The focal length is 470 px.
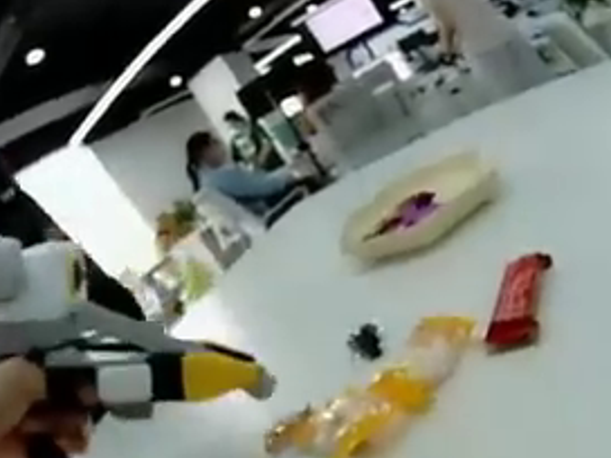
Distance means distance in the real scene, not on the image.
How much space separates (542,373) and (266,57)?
238.59 inches

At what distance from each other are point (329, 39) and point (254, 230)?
1.358 m

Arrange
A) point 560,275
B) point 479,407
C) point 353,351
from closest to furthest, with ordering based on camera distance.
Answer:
point 479,407, point 560,275, point 353,351

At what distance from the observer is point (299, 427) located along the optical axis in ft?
0.960

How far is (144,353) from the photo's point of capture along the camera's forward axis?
0.269 metres

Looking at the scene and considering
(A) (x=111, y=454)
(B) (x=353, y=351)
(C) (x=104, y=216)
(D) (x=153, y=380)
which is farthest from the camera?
(C) (x=104, y=216)

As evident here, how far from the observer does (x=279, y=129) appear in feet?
13.441

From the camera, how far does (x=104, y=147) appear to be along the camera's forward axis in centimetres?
520.9

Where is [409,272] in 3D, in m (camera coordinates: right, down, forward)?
(0.096, 0.040, 0.430)

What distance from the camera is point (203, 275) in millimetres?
3971

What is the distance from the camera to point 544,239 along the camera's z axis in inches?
13.21

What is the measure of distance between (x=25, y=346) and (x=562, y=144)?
57.1 cm

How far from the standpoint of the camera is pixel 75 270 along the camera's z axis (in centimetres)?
28.4

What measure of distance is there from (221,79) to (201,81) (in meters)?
0.278

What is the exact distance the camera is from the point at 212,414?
42.2 cm

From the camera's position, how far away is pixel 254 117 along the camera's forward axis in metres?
4.130

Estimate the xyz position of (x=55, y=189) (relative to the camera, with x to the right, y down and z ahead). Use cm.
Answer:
(-273.8, -56.4, 471.2)

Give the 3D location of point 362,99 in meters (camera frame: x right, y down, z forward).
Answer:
(0.261, -0.648, 2.297)

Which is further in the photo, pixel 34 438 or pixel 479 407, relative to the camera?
pixel 34 438

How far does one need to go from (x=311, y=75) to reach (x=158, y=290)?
2.523 metres

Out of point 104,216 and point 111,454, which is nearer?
point 111,454

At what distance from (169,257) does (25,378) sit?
4070 mm

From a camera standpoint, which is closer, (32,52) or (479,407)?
(479,407)
